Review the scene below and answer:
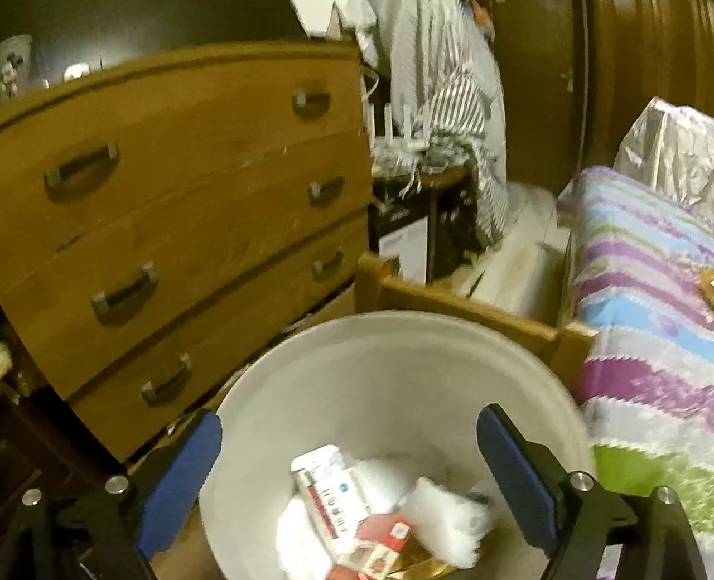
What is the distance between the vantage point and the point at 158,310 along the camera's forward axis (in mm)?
450

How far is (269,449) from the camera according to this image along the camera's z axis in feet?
0.83

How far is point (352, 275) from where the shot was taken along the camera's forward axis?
89.4cm

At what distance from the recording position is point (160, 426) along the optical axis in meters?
0.50

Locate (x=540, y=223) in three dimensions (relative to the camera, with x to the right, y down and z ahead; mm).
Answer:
(1070, -408, 1777)

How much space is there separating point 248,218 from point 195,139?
0.17 m

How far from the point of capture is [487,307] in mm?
312

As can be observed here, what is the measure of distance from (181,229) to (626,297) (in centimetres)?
61.8

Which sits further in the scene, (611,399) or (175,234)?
(175,234)

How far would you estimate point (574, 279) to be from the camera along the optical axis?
0.48 m

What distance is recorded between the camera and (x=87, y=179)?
12.23 inches

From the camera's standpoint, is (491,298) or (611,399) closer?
(611,399)

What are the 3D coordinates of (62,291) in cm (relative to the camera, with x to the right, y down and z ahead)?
(-37.2, -0.9, 31.3)

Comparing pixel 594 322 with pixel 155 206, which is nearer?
pixel 594 322

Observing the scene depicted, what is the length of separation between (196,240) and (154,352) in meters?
0.19

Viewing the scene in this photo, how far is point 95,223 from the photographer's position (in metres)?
0.34

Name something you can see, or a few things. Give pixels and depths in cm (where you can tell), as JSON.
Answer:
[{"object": "striped quilt", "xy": [671, 455]}, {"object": "striped garment", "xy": [437, 98], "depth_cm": 115.4}, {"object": "red box", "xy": [370, 561], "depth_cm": 21.1}, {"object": "white wad", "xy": [451, 516], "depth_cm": 22.9}, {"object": "white bucket", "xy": [376, 360], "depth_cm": 29.1}, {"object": "red-and-white box", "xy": [328, 497], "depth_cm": 28.2}]

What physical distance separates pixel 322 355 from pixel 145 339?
13.59 inches
